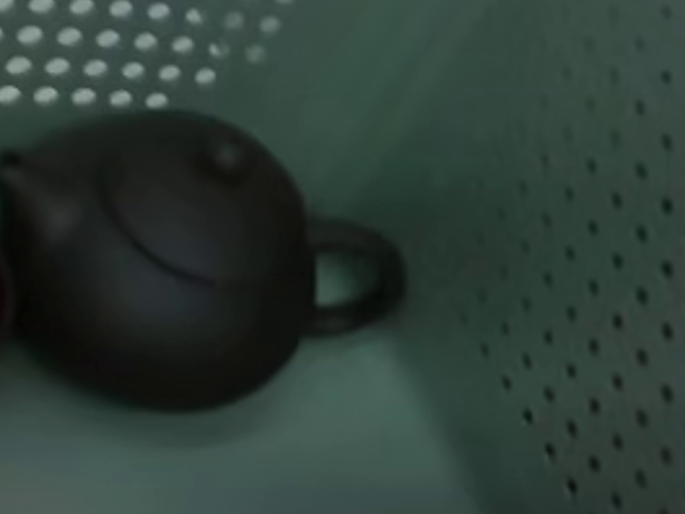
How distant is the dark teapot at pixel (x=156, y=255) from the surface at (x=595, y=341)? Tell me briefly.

roughly 10.3 cm

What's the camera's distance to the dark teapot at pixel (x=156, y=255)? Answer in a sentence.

It's about 35.1 cm away.

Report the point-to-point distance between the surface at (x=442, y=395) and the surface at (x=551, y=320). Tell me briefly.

About 4.8 cm apart.

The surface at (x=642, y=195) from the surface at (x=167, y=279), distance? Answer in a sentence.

I get 10.7 cm.

